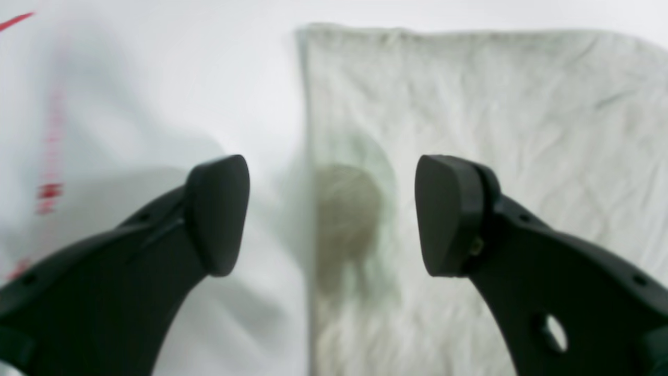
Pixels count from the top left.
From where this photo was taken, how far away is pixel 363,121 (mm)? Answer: ~144 millimetres
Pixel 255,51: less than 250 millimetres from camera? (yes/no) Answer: Yes
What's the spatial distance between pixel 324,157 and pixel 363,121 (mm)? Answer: ~27 millimetres
